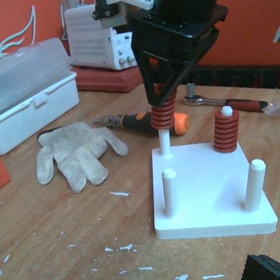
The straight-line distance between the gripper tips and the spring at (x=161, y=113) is 27.0 cm.
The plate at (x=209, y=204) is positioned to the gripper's right.
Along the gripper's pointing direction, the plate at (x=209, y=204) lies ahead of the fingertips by 18.3 cm.
